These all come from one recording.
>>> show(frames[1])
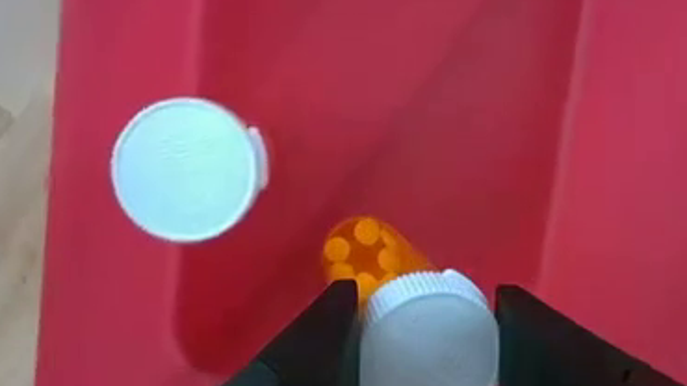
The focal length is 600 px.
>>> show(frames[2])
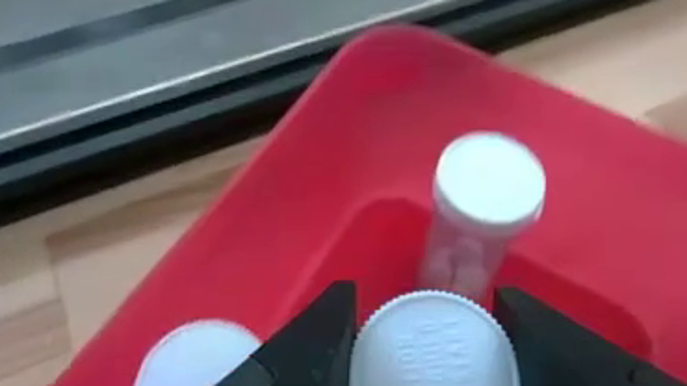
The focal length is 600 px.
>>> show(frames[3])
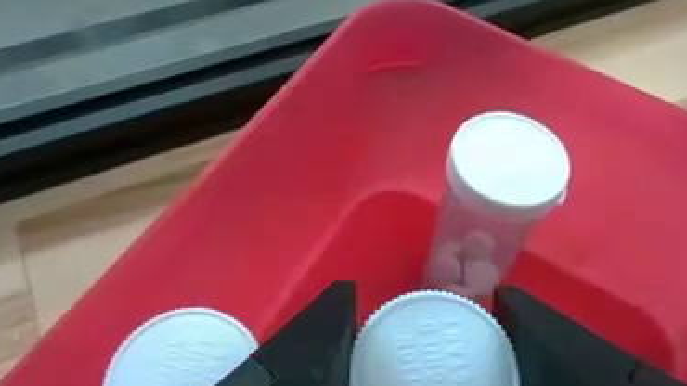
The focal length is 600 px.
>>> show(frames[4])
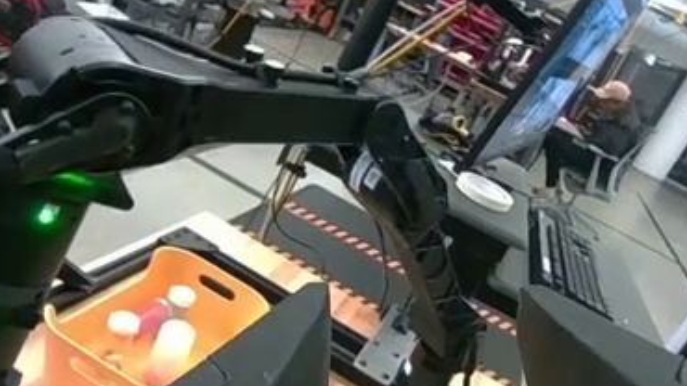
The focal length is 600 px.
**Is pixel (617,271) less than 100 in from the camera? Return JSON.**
{"estimate": true}

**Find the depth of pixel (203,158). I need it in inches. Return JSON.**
{"estimate_in": 127.1}

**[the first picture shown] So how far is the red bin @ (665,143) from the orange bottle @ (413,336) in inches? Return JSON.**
{"estimate_in": 3.2}

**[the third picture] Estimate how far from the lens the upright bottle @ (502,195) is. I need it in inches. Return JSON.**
{"estimate_in": 4.8}

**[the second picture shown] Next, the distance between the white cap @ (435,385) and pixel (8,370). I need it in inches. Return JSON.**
{"estimate_in": 5.7}

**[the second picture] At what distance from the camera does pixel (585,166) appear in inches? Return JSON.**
{"estimate_in": 6.3}

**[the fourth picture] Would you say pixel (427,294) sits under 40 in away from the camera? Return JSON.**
{"estimate": true}

